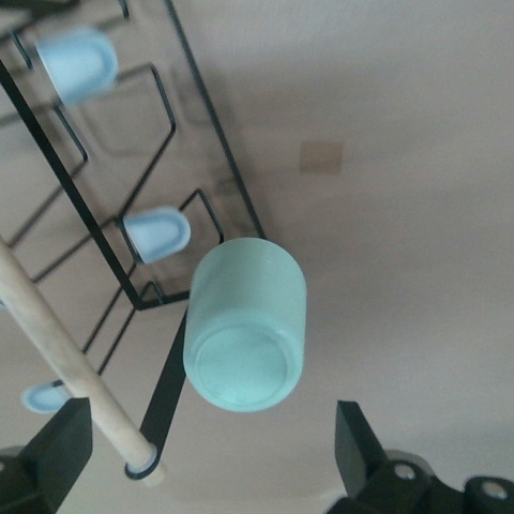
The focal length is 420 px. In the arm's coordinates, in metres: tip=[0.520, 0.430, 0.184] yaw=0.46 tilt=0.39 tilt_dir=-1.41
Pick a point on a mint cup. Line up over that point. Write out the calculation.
Mint cup: pixel (246, 324)
Where the gripper would land: (230, 349)
Error right in the picture ≈ 0.008 m
Error up in the picture ≈ 0.013 m
Picture right, in the arm's axes = (cos(yaw), sin(yaw)) = (cos(0.46), sin(0.46)) = (0.896, 0.444)
Picture up, in the arm's axes = (-sin(yaw), cos(yaw)) = (-0.444, 0.896)
Move = error right × picture right + error up × picture up = 0.008 × (0.896, 0.444) + 0.013 × (-0.444, 0.896) = (0.001, 0.015) m
Goal = tip + move = (0.520, 0.430) + (0.001, 0.015) = (0.521, 0.445) m
Length of the move = √(0.001² + 0.015²) = 0.015 m
Lined up to begin with (within 0.02 m)? 0.015 < 0.02, so yes
